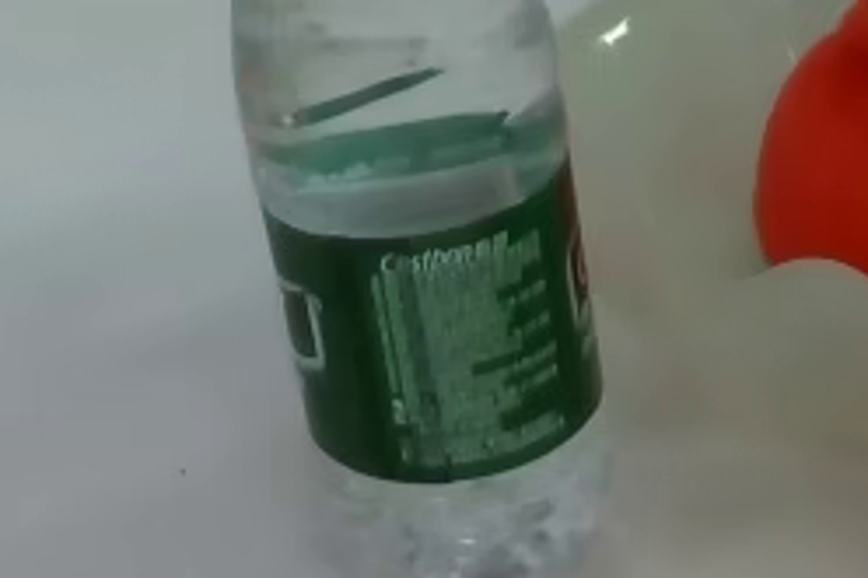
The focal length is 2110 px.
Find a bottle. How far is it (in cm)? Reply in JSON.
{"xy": [390, 26], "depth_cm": 39.5}
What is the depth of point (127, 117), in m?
0.728
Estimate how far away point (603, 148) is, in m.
0.545
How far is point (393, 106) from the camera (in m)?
0.397
